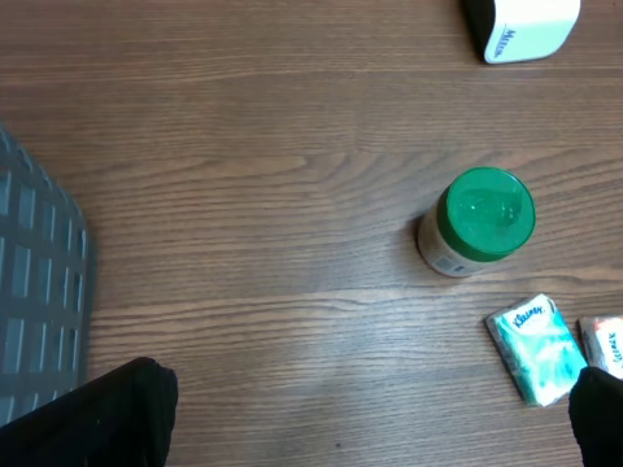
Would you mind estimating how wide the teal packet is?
around 2.2 inches
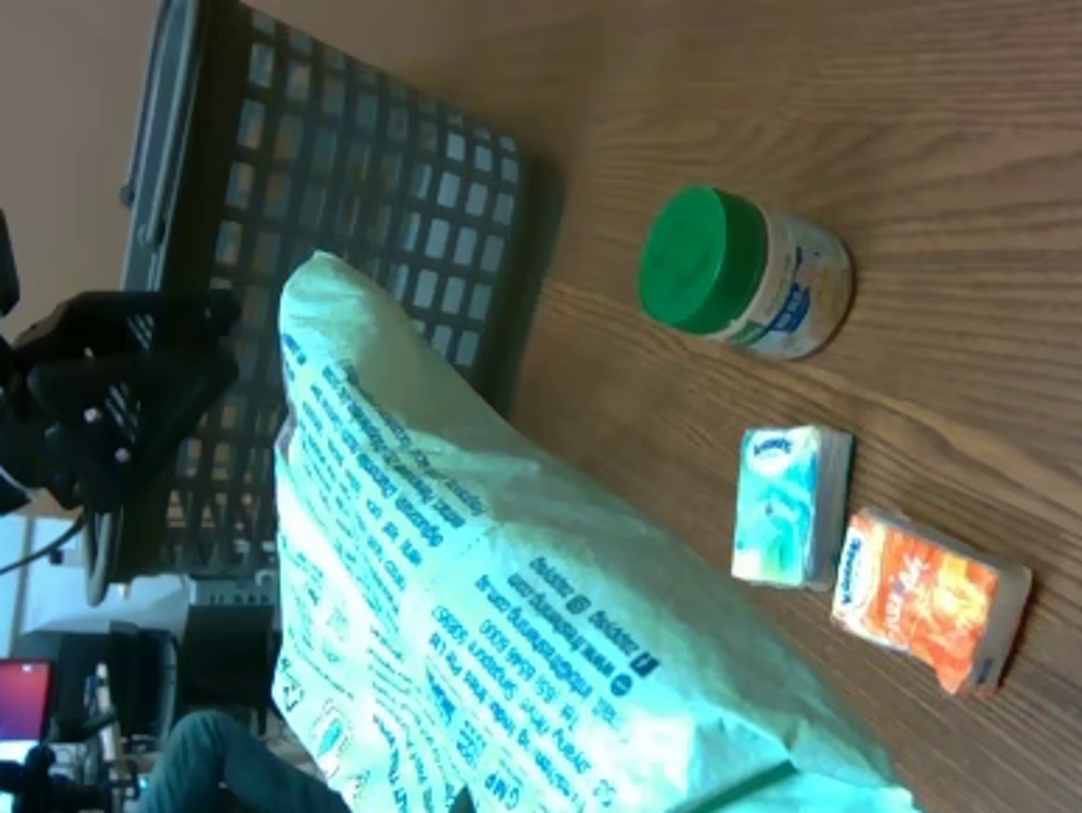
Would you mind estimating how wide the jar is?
around 2.4 inches
